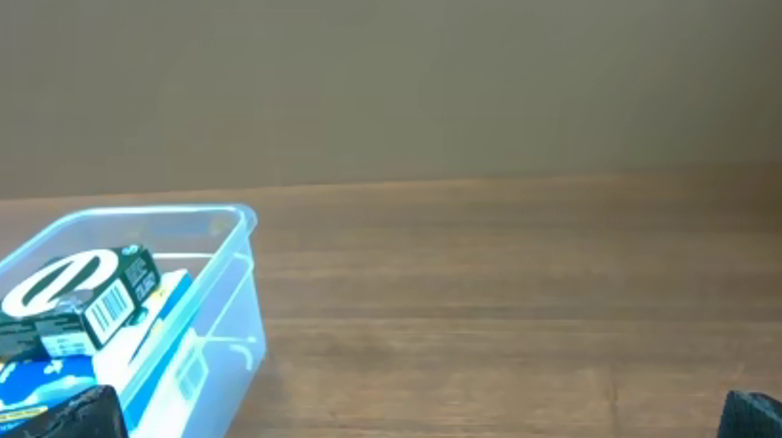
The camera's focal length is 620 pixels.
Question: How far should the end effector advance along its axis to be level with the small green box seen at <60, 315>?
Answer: 169 mm from the fingertips.

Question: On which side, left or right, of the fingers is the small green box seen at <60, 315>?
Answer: Left.

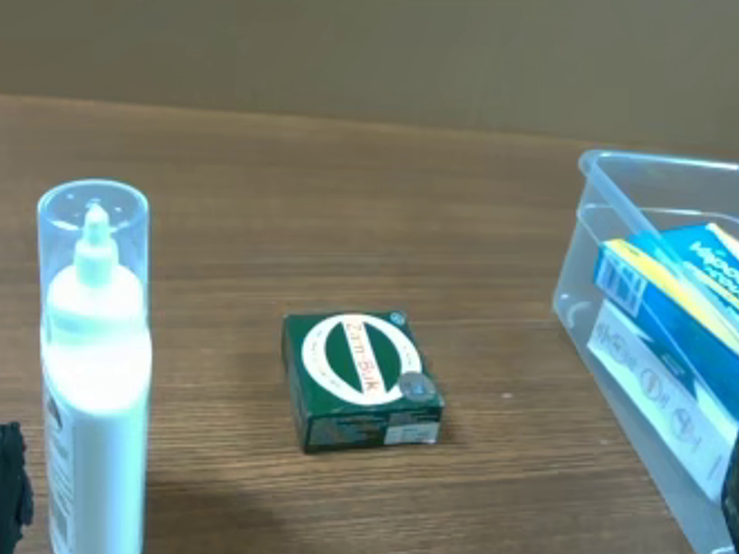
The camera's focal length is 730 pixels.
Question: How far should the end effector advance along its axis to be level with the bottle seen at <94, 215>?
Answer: 110 mm from the fingertips.

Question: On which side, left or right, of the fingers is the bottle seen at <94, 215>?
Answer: Left.

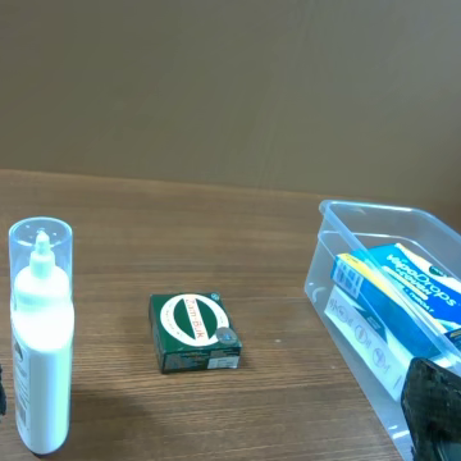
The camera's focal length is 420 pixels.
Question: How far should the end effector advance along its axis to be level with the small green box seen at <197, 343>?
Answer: 174 mm from the fingertips.

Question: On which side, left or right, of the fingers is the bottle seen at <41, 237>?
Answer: Left.

